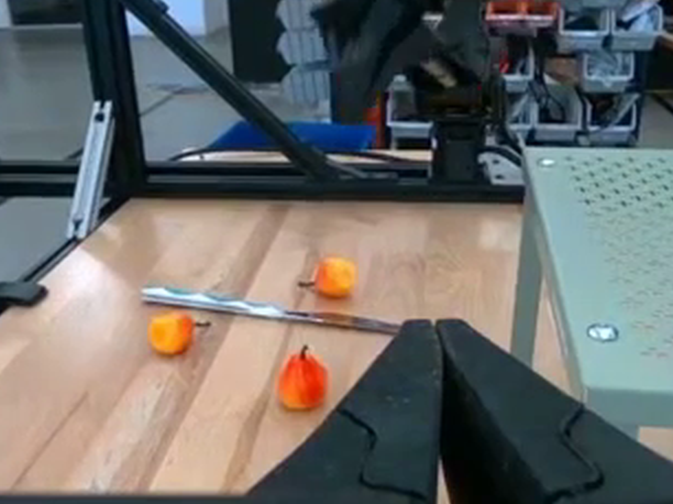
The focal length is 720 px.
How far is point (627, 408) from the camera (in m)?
0.19
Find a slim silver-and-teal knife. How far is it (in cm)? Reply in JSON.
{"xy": [218, 302], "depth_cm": 54.7}
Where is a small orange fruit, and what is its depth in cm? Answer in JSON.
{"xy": [302, 388], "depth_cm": 42.7}
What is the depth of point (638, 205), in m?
0.31
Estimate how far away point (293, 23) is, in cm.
271.1
